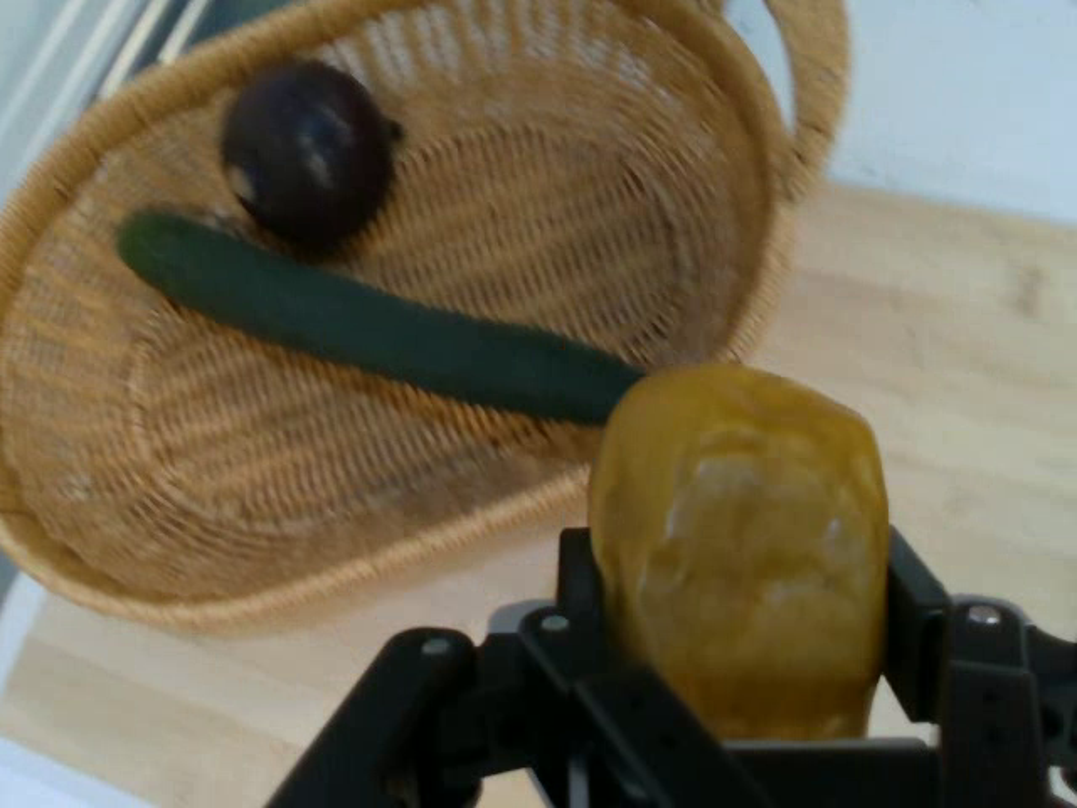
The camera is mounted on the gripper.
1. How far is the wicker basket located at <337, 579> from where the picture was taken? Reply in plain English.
Around 37.0 cm.
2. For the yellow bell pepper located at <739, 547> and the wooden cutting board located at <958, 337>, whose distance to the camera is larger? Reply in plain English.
The wooden cutting board is more distant.
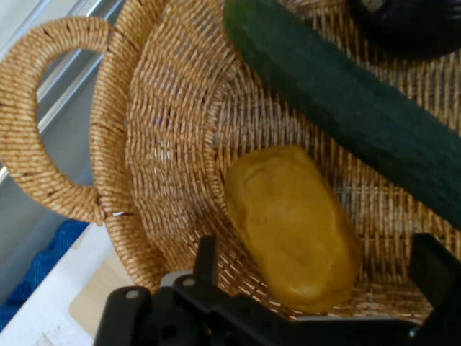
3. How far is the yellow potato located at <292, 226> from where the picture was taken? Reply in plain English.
Around 21.5 cm.
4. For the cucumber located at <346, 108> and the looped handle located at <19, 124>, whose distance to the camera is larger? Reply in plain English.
The cucumber is more distant.
